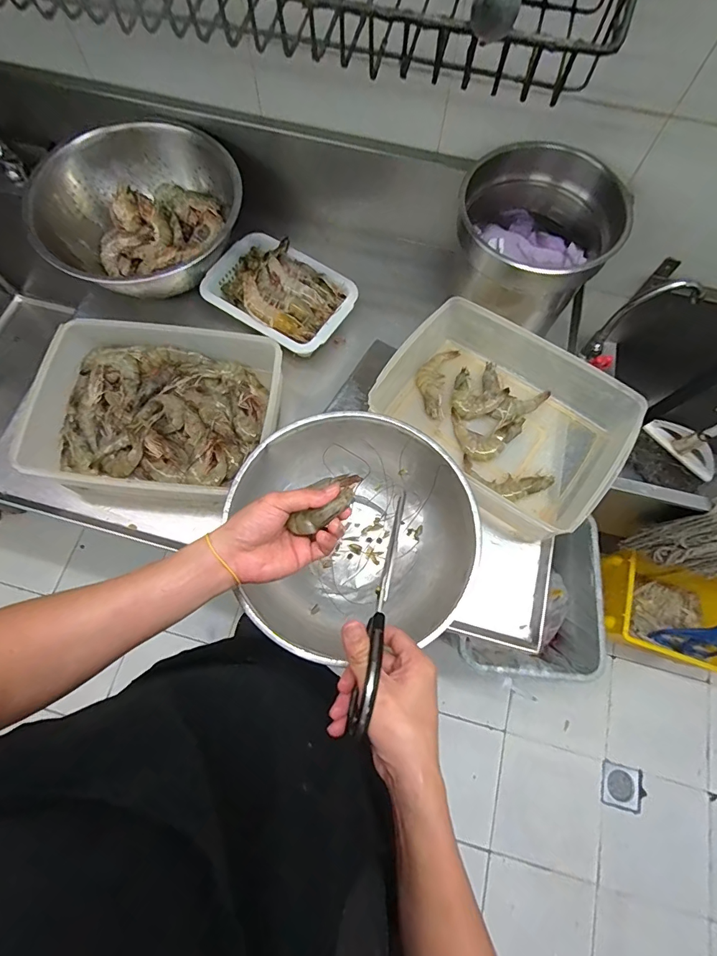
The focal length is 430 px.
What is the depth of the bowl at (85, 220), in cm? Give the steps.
Opposite edges: (23, 209), (241, 209)
Physical size ≈ 37.3 cm
Size in the image = 241 − 23 = 218 px
Distance from the camera = focal length × physical size / size in the image = 430 × 37.3 / 218 = 73.6 cm
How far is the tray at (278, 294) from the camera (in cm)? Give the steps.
Opposite edges: (223, 255), (338, 327)
Physical size ≈ 22.2 cm
Size in the image = √((338 − 223)² + (327 − 255)²) = 136 px
Distance from the camera = focal length × physical size / size in the image = 430 × 22.2 / 136 = 70.2 cm
